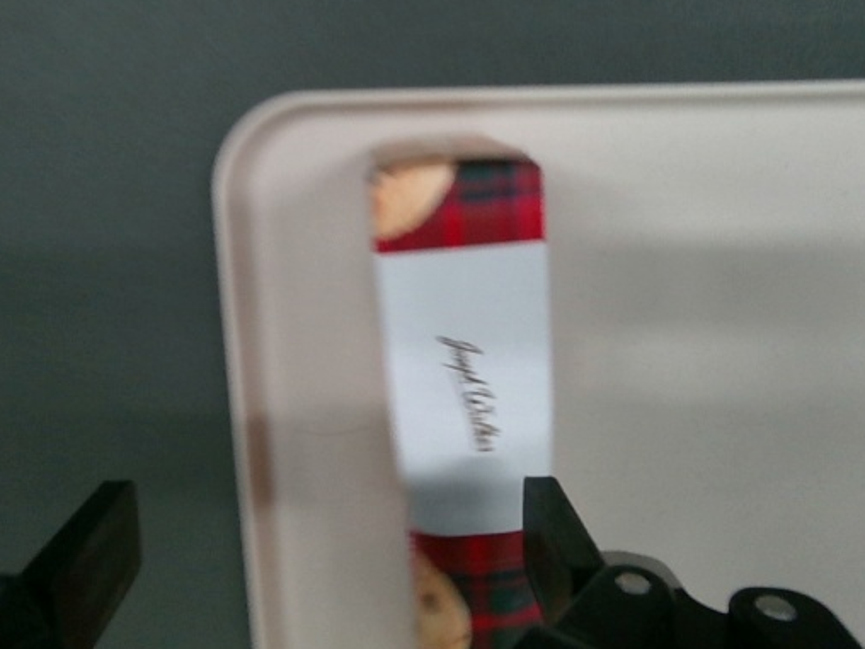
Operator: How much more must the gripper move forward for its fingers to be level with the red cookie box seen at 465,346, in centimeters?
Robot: 1.0 centimeters
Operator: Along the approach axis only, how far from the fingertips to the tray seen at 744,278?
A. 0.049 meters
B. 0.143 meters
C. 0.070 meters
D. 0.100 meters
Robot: C.
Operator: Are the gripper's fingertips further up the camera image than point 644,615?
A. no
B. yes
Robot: B.
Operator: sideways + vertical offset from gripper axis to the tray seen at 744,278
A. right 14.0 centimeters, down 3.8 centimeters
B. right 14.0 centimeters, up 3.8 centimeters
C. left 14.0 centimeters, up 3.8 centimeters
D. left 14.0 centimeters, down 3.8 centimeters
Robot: B.
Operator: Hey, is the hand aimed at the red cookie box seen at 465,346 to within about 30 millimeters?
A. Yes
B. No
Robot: B.
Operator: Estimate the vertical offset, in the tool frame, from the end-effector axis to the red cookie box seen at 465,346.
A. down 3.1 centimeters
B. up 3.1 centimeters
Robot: B.
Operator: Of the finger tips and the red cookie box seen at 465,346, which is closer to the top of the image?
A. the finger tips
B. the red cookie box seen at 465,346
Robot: B.
